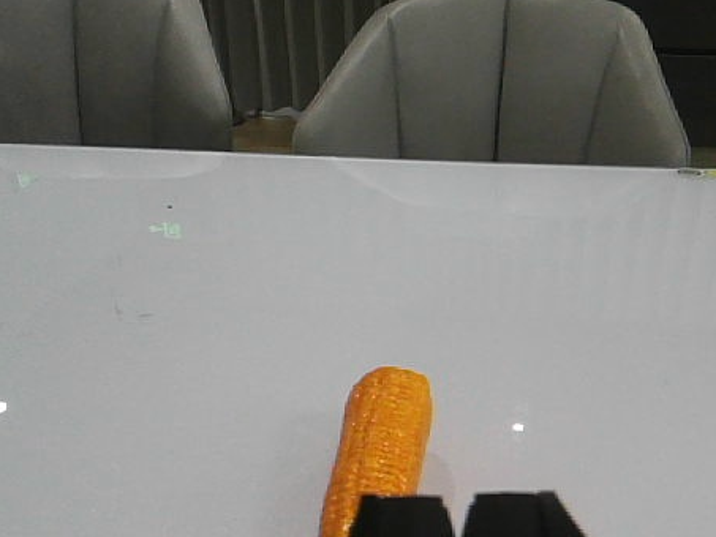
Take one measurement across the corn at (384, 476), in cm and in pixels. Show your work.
Actual span ≈ 3.9 cm
Endpoints: (333, 465), (420, 484)
Span in pixels = √((420 − 333)² + (484 − 465)²) = 89 px
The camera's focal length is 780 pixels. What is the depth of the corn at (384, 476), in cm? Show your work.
Depth = focal length × actual span / span in pixels = 780 × 3.9 / 89 = 34.2 cm
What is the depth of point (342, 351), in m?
0.498
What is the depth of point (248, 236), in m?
0.660
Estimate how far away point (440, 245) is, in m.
0.655
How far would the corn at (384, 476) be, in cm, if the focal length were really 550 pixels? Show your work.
Depth = focal length × actual span / span in pixels = 550 × 3.9 / 89 = 24.1 cm
